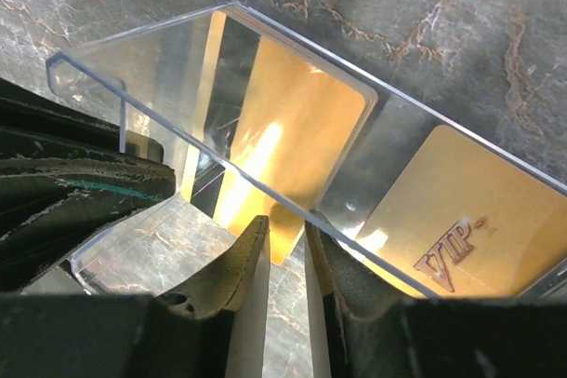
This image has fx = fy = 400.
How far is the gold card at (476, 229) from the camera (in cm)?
11.2
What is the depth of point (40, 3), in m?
0.172
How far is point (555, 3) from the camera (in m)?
0.088
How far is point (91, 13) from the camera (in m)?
0.160
